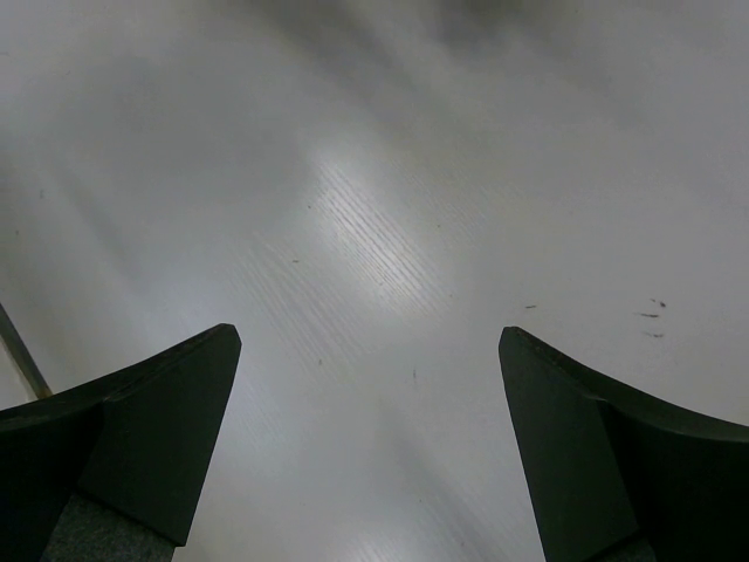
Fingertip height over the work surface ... 192 mm
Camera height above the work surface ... 340 mm
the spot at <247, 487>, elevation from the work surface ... 0 mm
